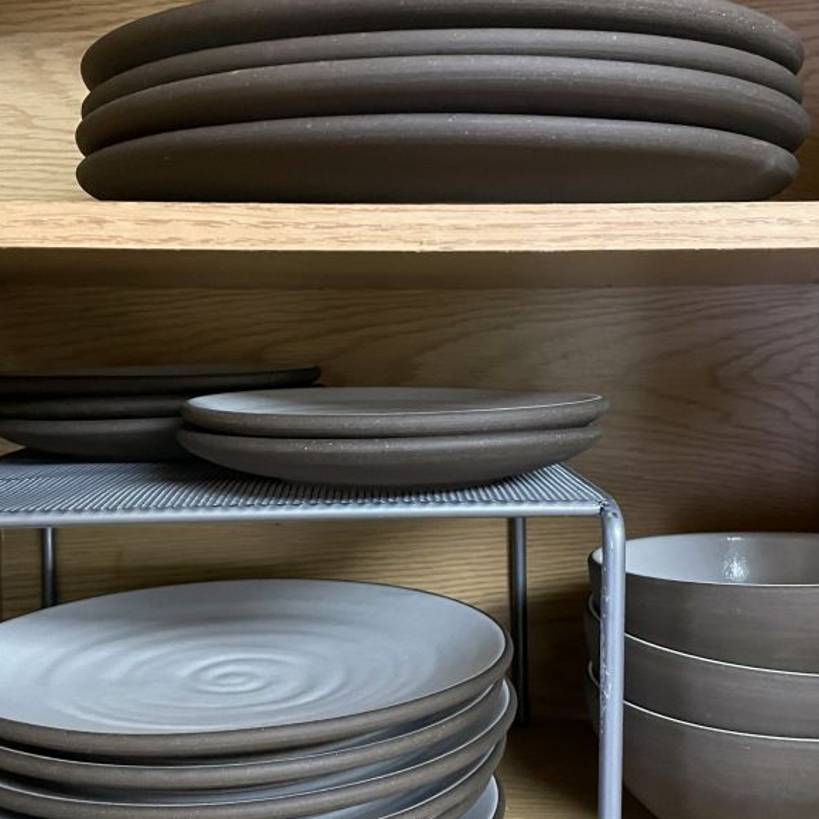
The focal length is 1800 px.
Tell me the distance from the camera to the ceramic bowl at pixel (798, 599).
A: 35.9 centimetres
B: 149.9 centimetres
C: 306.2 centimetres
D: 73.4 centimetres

D

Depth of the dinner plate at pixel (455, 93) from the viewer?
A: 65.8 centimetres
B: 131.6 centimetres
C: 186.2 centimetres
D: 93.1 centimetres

A

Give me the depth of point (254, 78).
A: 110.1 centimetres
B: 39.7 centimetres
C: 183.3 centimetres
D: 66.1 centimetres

D

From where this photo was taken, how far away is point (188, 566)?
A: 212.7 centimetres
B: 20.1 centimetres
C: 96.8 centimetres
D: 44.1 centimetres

C

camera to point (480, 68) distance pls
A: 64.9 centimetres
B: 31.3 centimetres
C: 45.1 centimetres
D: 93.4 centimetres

A

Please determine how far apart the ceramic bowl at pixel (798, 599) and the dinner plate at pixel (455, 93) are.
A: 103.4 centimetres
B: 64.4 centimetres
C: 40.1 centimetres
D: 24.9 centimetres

D

